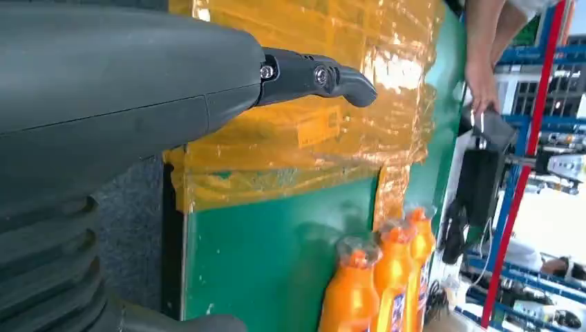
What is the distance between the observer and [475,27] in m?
0.679

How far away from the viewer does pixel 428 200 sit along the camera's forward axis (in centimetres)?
71.7

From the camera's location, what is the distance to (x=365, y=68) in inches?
14.78

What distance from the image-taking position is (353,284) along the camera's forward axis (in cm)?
39.1
